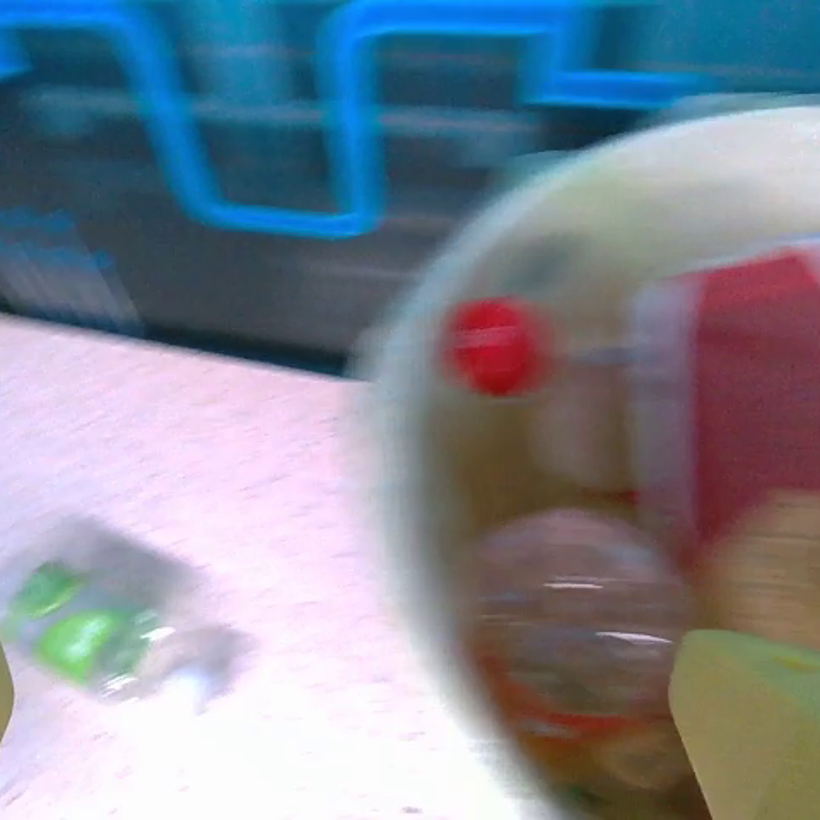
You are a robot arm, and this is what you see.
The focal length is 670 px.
Measure the width of the red cap from the image. I need it in centimetres. 3.0
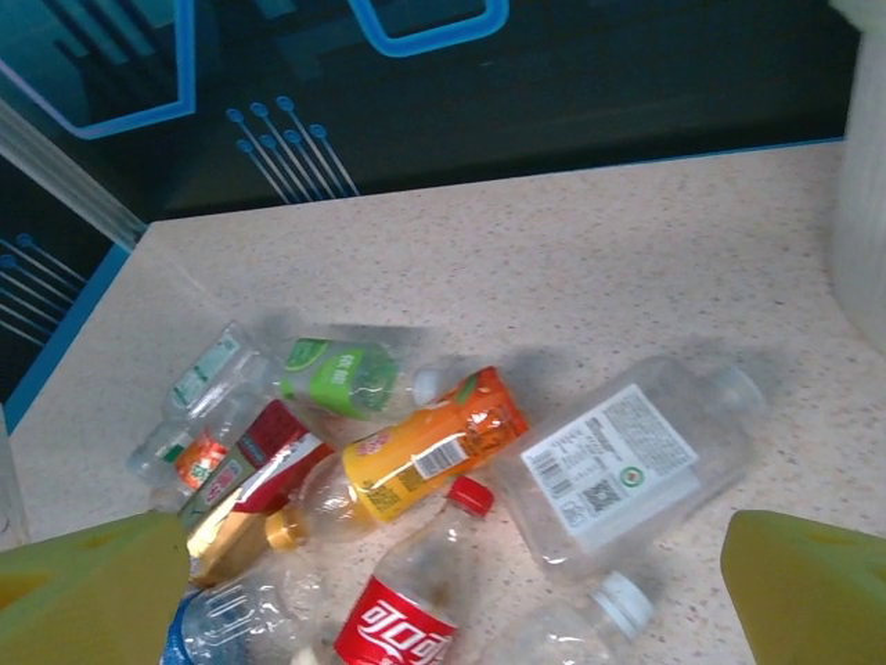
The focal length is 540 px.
Measure the width of the bottle seen at (616, 467) from the image. I need it in centimetres. 8.7
